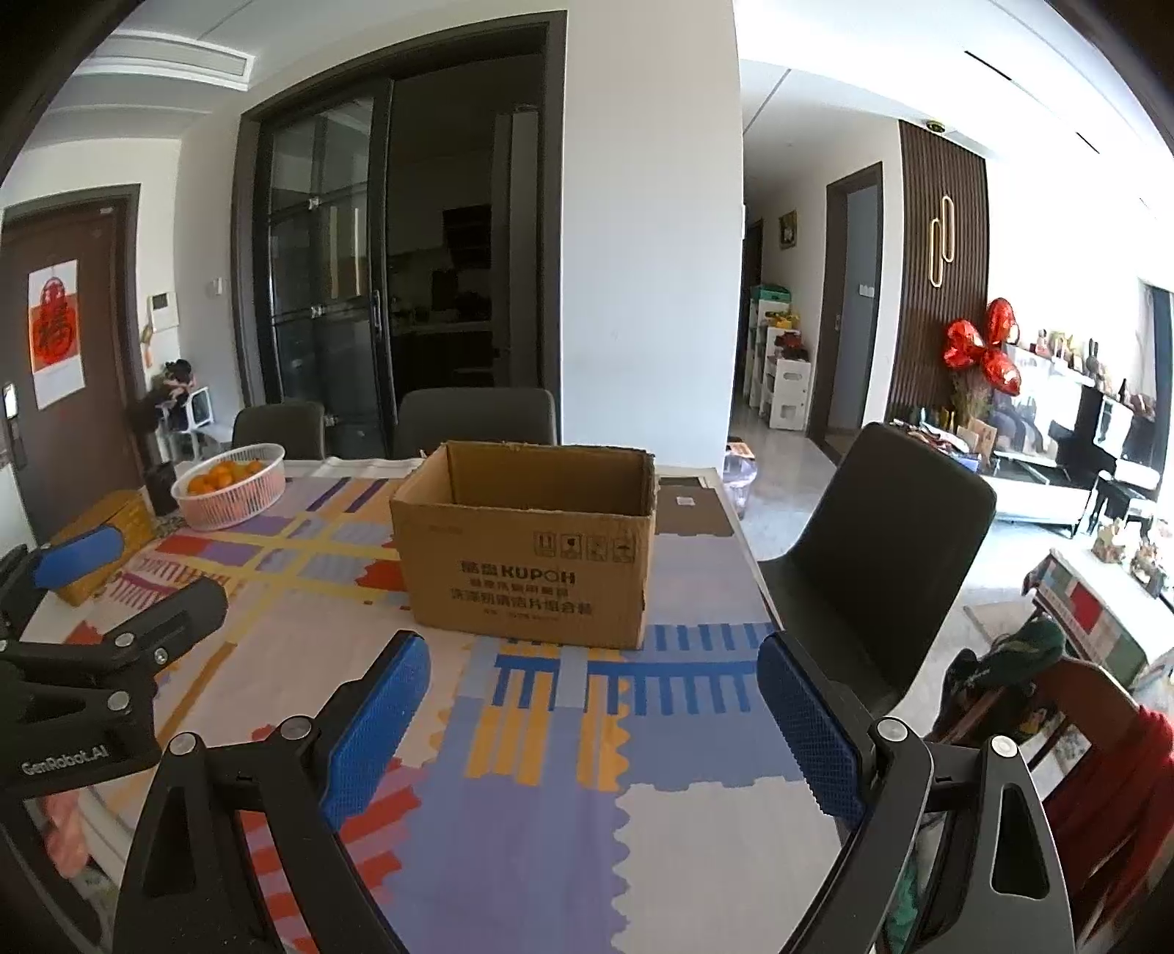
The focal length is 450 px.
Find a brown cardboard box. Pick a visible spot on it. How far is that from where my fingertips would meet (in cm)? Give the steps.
Where the fingertips would meet: pixel (597, 630), depth ≈ 12.9 cm
Brown cardboard box: pixel (523, 541), depth ≈ 36.6 cm
Ahead = object depth - fingertip depth = 36.6 - 12.9 = 23.7 cm
Right of the fingertips ≈ -5.8 cm
Down from the fingertips ≈ -0.7 cm
Distance = √(ahead² + right² + down²) = √(23.7² + (-5.8)² + (-0.7)²) = 24.4 cm
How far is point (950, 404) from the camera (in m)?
2.004
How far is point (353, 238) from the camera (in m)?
1.413
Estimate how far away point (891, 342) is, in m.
2.001
